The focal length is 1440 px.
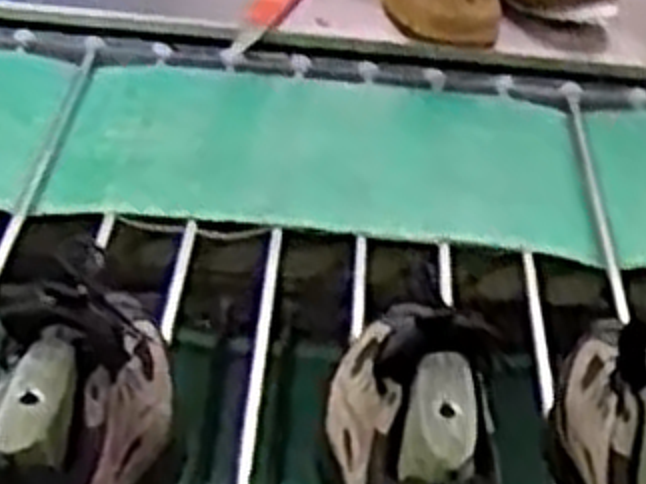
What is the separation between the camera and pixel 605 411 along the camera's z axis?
0.92m

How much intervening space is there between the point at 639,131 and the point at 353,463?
783mm

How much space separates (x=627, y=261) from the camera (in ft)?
4.18

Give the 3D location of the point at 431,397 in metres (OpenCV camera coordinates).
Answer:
(0.064, 0.091, 0.846)

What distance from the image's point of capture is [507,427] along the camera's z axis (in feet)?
4.89

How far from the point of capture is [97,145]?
4.502 feet

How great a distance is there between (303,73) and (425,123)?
0.14 meters

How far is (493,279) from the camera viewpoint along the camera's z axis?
4.635 ft

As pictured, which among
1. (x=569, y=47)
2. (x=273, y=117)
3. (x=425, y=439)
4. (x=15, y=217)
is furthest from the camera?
(x=569, y=47)

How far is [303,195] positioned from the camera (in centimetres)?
145.3

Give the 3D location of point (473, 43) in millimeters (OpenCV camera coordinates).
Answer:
(176, -233, 1669)

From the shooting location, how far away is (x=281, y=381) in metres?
1.64

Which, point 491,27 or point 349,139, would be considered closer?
point 349,139

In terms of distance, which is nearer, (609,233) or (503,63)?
(609,233)

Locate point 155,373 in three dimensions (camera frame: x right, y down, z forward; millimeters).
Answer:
(-109, 85, 943)

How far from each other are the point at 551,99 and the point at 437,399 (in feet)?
2.68

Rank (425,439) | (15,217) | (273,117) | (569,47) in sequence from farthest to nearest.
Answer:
(569,47)
(273,117)
(15,217)
(425,439)

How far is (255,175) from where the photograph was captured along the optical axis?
56.95 inches

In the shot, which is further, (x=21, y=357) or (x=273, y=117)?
(x=273, y=117)

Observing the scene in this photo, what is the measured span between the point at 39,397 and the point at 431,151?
792 mm

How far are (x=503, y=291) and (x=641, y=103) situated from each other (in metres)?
0.32

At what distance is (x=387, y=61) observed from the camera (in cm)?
161.4

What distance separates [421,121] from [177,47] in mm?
277
